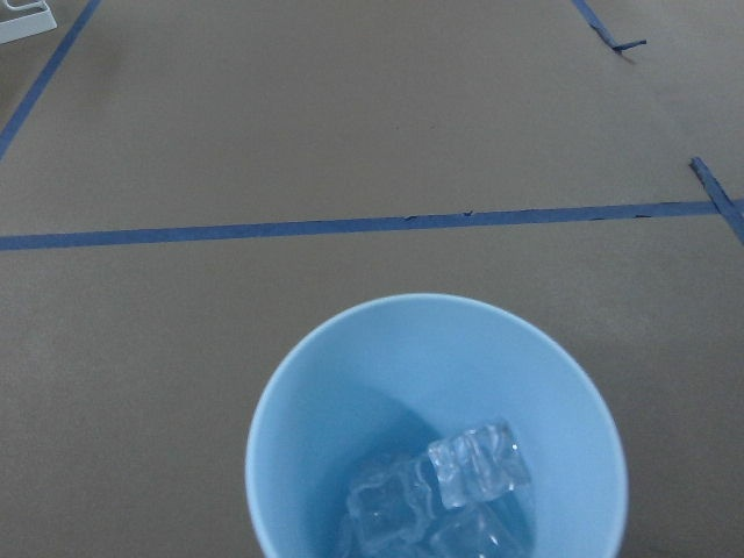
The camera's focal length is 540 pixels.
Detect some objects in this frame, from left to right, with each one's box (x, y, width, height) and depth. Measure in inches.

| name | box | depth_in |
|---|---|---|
| white plastic object | [0, 0, 57, 44] | 16.1 |
| clear ice cube | [346, 458, 86, 98] | 6.6 |
| clear ice cube | [428, 421, 102, 88] | 6.3 |

